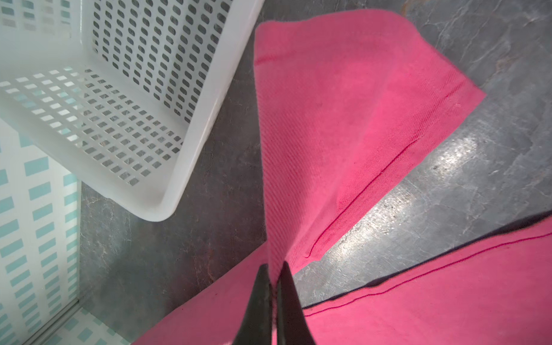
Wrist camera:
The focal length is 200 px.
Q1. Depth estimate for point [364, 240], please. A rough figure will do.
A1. Roughly 255 mm from the viewpoint.

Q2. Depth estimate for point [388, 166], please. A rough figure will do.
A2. Roughly 208 mm from the viewpoint.

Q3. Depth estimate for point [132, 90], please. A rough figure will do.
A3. Roughly 249 mm from the viewpoint.

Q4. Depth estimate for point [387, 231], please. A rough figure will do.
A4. Roughly 242 mm from the viewpoint.

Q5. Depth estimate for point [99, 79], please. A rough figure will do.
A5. Roughly 240 mm from the viewpoint.

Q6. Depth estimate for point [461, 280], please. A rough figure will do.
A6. Roughly 239 mm from the viewpoint.

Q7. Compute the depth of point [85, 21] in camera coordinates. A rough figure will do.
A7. About 231 mm from the camera.

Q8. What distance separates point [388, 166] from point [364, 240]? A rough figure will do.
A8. Just about 98 mm.

